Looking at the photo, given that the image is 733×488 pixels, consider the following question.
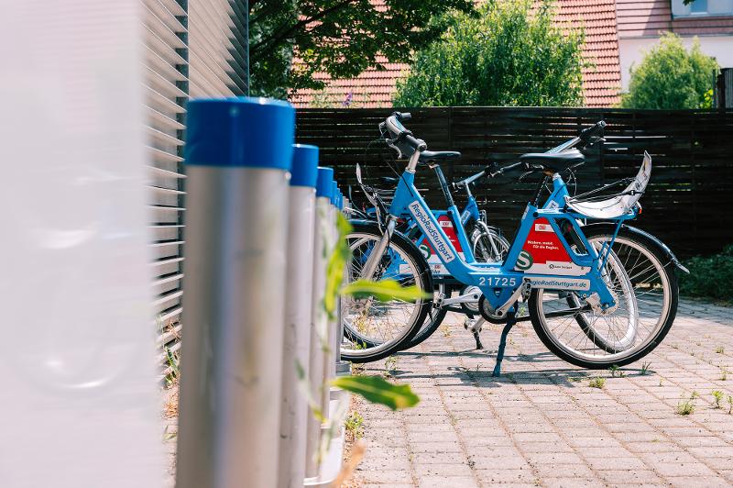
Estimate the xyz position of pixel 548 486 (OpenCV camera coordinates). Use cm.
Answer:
(62, 83, 300)

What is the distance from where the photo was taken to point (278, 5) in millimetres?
10555

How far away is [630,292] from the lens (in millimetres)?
5156

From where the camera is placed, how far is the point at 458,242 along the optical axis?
5.67 metres

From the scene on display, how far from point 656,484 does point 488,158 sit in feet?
25.7

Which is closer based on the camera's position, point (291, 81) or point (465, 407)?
point (465, 407)

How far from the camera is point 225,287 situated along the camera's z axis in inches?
36.8

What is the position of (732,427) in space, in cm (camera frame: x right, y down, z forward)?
(161, 80, 386)

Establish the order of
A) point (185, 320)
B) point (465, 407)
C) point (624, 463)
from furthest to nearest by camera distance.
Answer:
point (465, 407)
point (624, 463)
point (185, 320)

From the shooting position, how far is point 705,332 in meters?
6.91

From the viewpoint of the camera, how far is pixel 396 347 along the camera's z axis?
5.18 metres

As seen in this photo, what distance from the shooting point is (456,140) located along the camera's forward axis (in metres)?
10.6

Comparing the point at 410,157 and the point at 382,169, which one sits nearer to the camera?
the point at 410,157

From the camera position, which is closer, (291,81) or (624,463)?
(624,463)

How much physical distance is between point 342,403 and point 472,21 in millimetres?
17317

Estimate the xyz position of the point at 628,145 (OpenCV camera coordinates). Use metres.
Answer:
(3.26, -1.23, 10.93)

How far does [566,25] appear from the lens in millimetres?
22938

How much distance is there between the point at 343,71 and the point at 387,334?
6.54 m

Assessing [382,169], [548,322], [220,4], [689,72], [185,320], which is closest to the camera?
[185,320]

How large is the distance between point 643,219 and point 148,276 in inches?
415

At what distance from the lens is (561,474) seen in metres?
3.14

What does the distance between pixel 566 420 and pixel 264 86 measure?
848 cm

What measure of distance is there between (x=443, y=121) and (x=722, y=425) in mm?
7052
